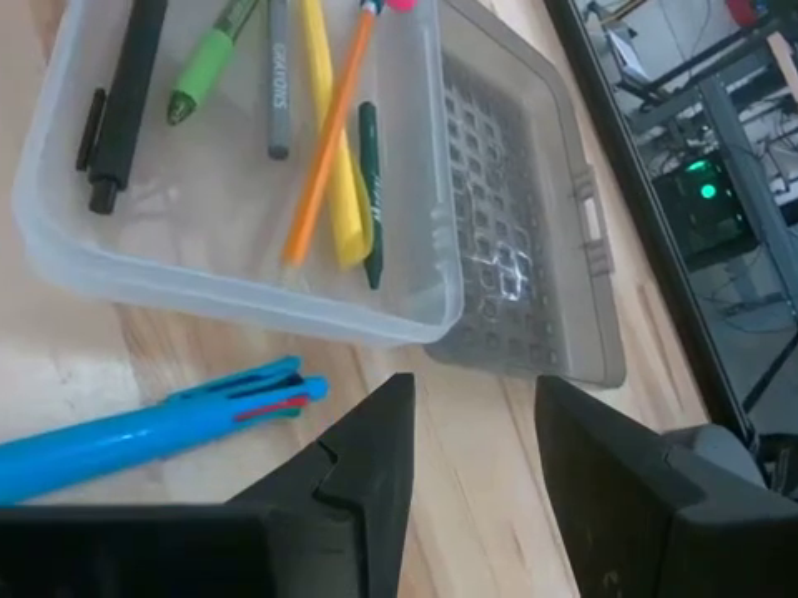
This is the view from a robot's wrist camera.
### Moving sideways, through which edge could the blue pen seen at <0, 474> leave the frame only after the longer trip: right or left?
Right

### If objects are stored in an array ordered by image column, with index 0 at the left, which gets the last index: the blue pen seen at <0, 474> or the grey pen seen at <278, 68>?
The grey pen

